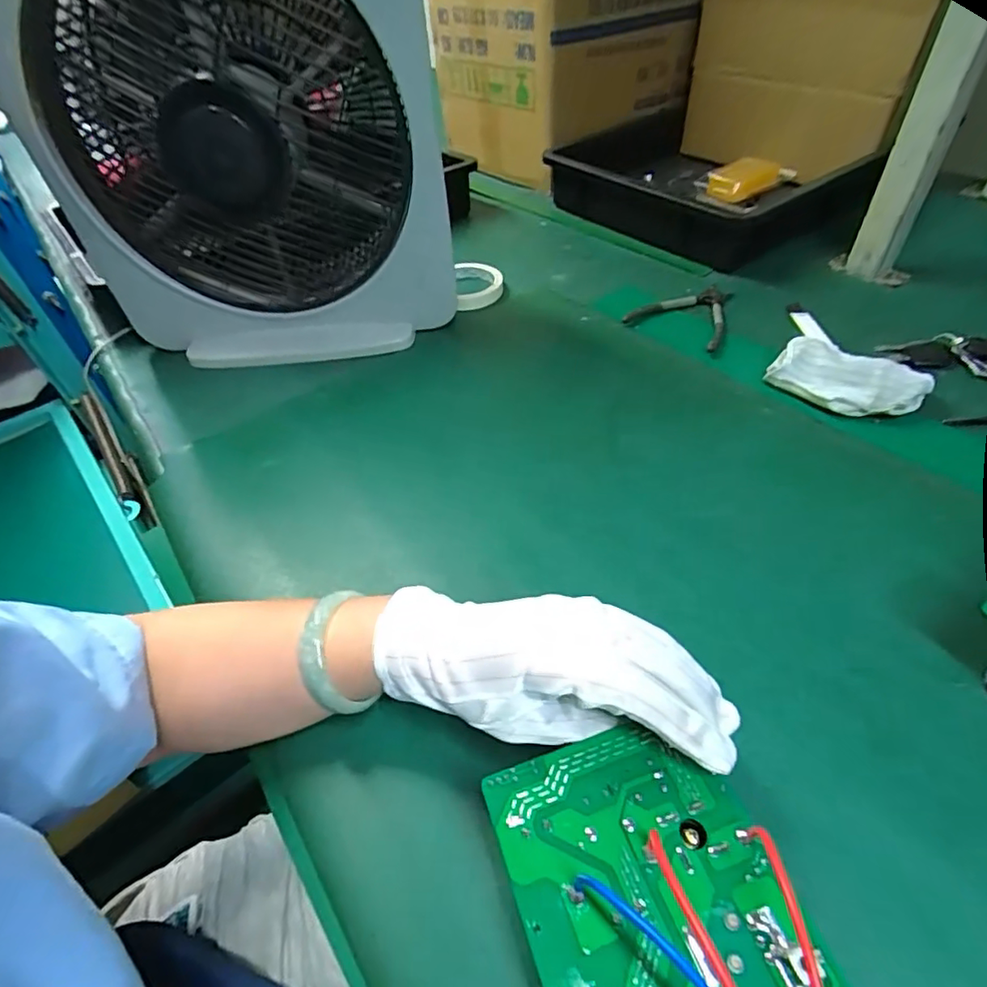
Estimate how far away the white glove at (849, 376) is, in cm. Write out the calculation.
Edges: (772, 361), (923, 403)
Physical size ≈ 14.9 cm
Apparent size = √((923 - 772)² + (403 - 361)²) = 157 px
Focal length ≈ 560 px
Depth = focal length × physical size / apparent size = 560 × 14.9 / 157 = 53.1 cm
